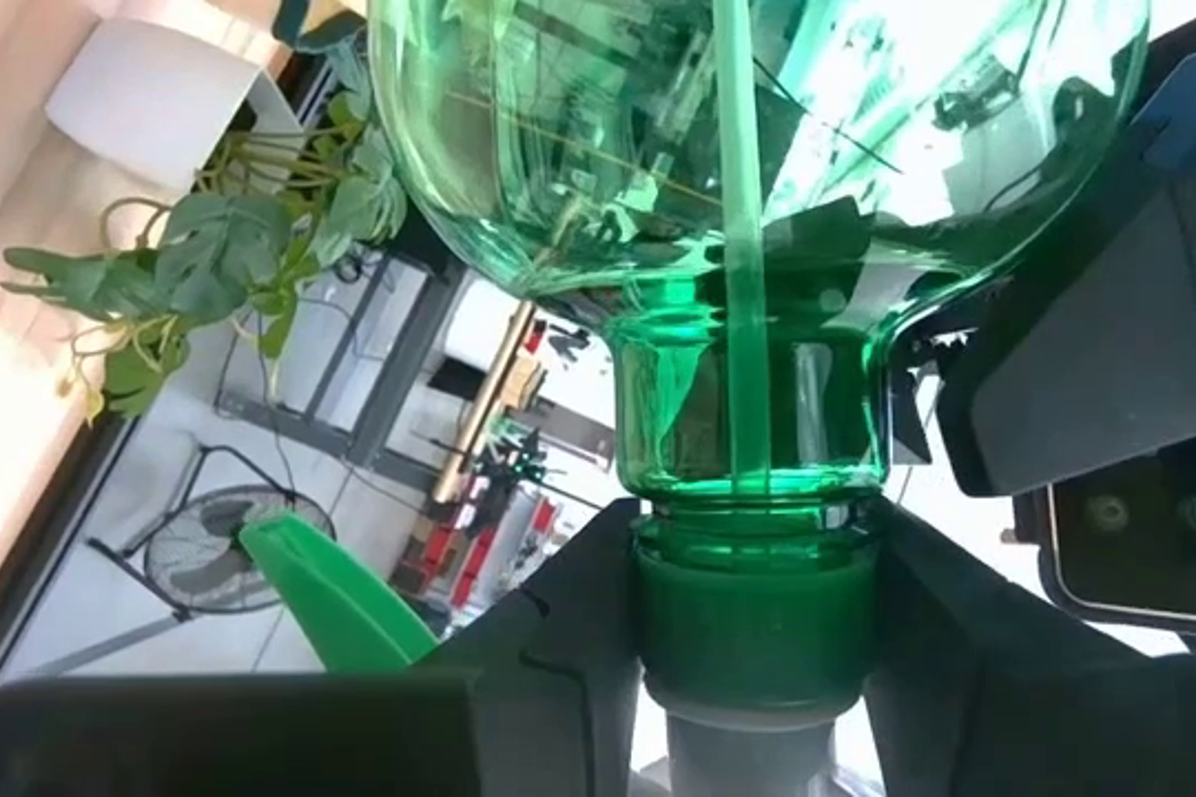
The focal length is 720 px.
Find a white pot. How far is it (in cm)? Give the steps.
Pixel: (151, 89)
Edges: (80, 51), (220, 136)
Size in the image = sqrt((220 - 80)^2 + (136 - 51)^2) = 164 px
Real size: about 6.6 cm
Distance = focal length * real size / size in the image = 720 * 6.6 / 164 = 29.0 cm
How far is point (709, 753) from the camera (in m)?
0.083
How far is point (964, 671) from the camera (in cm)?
6.3
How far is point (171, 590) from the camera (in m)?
2.142
